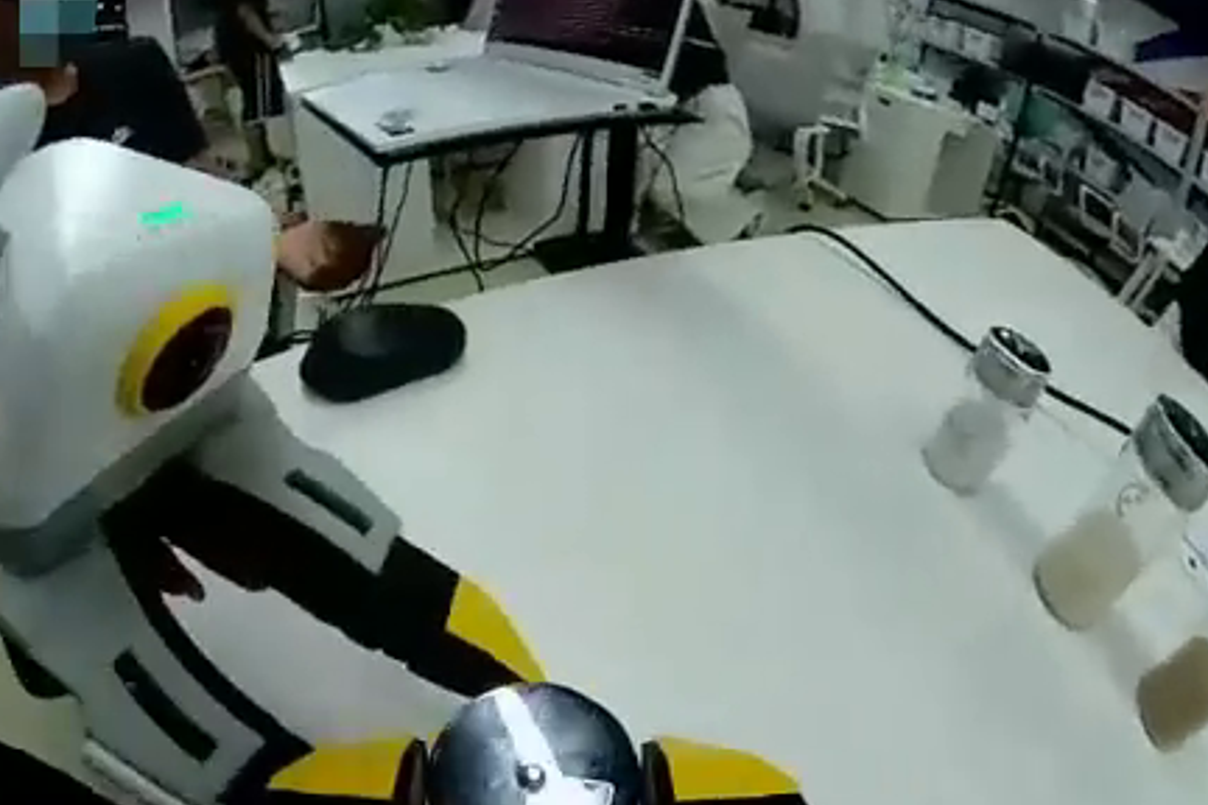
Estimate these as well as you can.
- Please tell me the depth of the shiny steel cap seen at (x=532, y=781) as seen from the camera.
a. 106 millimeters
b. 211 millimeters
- a
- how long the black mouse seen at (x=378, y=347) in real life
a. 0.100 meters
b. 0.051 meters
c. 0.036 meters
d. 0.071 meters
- a
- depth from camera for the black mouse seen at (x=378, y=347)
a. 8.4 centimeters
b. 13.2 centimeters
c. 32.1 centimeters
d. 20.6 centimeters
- c
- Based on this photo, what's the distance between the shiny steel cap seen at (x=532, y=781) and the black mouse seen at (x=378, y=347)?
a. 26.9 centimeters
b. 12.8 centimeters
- a
